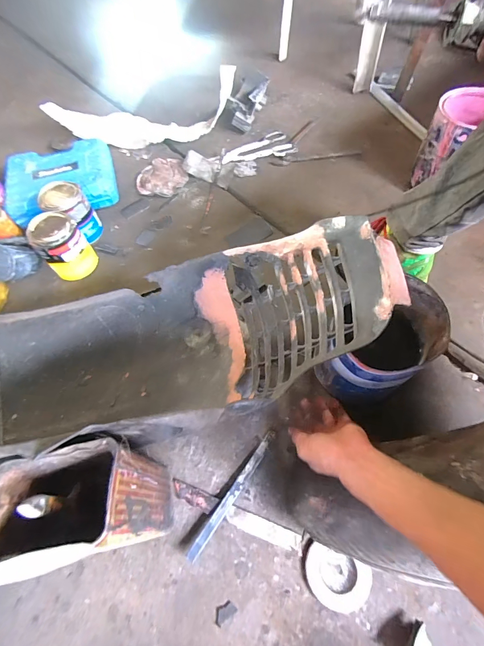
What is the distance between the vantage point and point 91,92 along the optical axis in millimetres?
1215

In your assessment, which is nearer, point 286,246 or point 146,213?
point 286,246

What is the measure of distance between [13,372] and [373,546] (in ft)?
2.197

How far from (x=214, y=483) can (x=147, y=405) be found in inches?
7.53

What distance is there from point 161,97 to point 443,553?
1.292m

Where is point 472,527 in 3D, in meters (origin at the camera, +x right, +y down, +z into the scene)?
(0.201, 0.178, 0.286)

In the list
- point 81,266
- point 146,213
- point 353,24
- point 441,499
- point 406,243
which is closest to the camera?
point 441,499

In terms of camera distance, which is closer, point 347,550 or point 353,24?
point 347,550

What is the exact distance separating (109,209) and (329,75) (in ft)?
2.930

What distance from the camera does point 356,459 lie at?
38.4cm

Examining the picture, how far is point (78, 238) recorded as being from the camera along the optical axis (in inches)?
28.84

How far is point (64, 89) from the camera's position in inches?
47.44

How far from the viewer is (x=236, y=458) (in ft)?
1.913

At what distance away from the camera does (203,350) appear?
629 millimetres

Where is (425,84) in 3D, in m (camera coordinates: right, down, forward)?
(0.535, -0.698, 0.958)

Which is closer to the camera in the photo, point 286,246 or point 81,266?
point 286,246

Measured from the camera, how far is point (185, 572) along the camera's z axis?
508 mm

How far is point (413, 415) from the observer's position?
58.1 centimetres

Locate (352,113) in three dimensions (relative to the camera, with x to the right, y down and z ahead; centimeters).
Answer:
(34.1, -64.8, 101.5)

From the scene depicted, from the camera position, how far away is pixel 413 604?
0.473 meters

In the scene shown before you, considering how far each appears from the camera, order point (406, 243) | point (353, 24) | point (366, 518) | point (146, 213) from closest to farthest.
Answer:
point (366, 518)
point (406, 243)
point (146, 213)
point (353, 24)

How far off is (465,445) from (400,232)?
0.391 m

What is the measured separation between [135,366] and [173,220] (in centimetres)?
41.0
